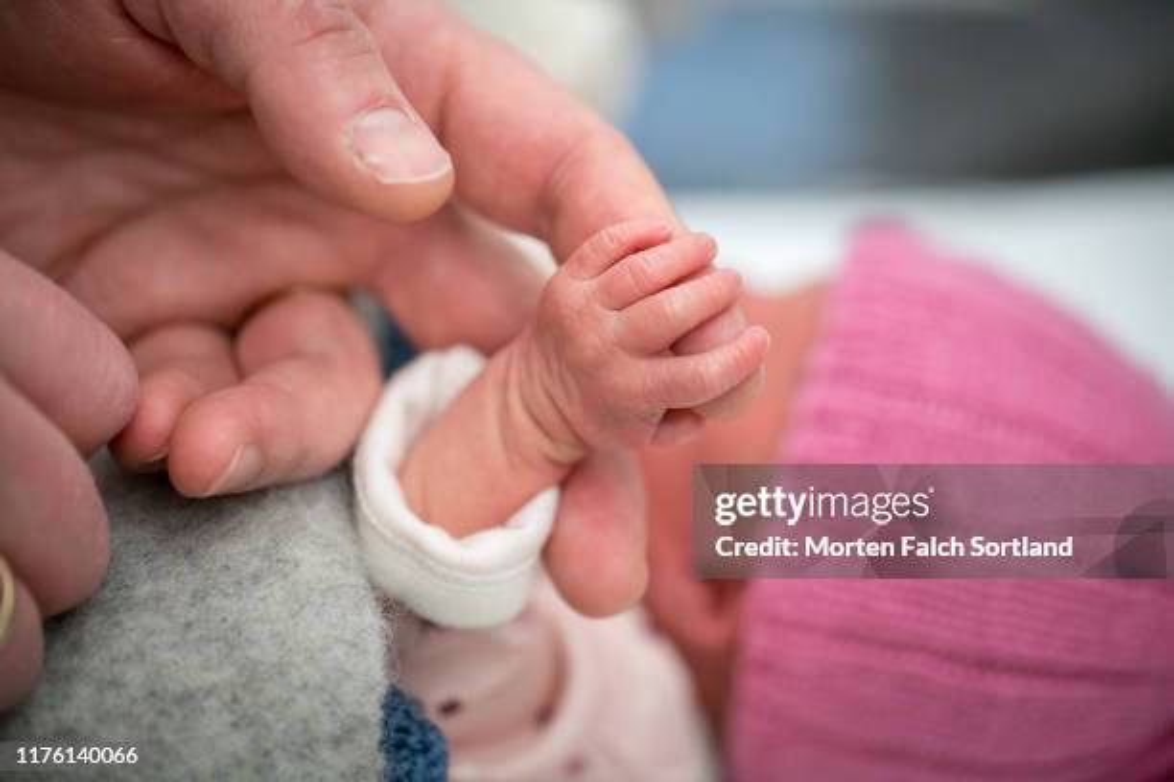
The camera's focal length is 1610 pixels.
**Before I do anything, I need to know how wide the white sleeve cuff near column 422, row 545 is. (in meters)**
0.050 m

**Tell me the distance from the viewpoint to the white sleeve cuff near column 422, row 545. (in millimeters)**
295 mm

